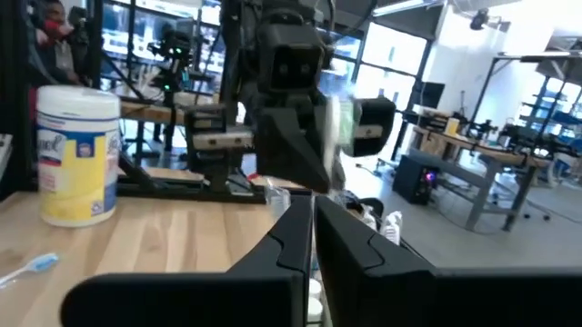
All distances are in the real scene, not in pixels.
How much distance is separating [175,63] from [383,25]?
426.3 cm

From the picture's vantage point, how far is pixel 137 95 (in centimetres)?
161.8

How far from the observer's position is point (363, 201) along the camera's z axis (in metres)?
0.766

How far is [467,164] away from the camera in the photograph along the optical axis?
3.409m

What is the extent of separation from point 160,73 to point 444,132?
3.128 meters

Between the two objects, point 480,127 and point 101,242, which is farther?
point 480,127

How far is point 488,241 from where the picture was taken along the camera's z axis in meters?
2.719

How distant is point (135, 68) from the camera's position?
1.888m

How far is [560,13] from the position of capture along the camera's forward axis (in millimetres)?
4217

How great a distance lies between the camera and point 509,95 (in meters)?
3.766

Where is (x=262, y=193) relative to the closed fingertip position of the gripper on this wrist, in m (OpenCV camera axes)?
(-0.074, 0.061, 0.589)

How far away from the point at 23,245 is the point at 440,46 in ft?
19.862

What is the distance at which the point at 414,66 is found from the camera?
5230mm

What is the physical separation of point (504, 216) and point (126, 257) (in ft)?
13.241

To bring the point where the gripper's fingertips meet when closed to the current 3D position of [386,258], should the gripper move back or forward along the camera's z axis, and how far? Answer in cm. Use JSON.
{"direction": "back", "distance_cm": 4.7}

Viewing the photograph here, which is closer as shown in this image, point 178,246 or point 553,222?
point 178,246

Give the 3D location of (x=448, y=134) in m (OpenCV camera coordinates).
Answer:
(1.857, -0.295, 3.420)

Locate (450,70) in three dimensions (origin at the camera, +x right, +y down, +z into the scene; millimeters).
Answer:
(2906, -1619, 5279)

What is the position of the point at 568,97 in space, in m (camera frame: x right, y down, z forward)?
(3.265, -0.730, 3.413)

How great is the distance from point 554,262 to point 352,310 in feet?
11.497

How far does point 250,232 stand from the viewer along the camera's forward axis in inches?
22.30

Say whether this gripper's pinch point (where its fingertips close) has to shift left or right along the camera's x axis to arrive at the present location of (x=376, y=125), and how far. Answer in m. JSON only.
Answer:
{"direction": "right", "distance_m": 0.072}

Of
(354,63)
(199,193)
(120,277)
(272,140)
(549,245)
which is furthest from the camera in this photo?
(354,63)

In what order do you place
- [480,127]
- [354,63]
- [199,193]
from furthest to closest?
1. [354,63]
2. [480,127]
3. [199,193]

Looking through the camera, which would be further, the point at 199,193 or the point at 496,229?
the point at 496,229

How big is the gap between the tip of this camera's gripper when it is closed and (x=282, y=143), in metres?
0.112

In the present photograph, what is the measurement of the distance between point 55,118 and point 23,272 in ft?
0.673
